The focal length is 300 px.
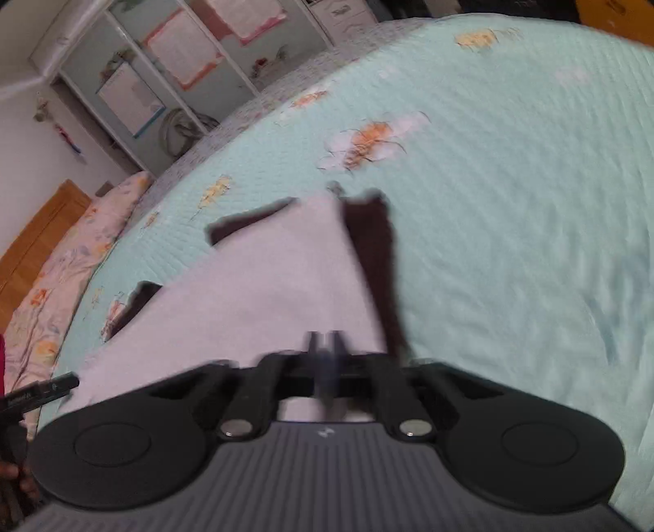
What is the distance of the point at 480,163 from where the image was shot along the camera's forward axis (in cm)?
19.7

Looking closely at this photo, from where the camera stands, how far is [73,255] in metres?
1.05

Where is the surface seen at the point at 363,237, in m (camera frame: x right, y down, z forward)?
(0.025, -0.020, 0.205)

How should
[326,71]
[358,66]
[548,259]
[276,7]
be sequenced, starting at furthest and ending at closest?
1. [276,7]
2. [326,71]
3. [358,66]
4. [548,259]

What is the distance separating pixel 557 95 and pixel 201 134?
256.3cm

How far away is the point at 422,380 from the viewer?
0.253 feet

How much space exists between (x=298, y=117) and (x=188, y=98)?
2033mm

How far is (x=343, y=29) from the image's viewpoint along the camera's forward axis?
5.802 feet

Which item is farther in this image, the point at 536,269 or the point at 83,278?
the point at 83,278

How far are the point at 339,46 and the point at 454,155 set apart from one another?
55.33 inches

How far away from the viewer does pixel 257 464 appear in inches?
1.72

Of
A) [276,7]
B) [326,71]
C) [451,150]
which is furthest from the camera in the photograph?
[276,7]

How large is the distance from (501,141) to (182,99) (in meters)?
2.54

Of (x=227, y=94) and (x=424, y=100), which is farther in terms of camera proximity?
(x=227, y=94)

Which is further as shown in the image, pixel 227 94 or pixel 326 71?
pixel 227 94

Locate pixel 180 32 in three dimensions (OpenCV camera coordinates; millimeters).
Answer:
(-1112, -1776, 1608)

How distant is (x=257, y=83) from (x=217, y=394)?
2.47 metres

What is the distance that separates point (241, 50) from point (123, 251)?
5.861ft

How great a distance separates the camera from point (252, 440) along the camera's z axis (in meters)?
0.05

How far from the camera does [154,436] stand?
4.6cm

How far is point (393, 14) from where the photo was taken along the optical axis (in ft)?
7.29

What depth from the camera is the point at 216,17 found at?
1584 millimetres

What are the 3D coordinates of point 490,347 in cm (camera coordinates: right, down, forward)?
(7.4, 3.7, 12.1)
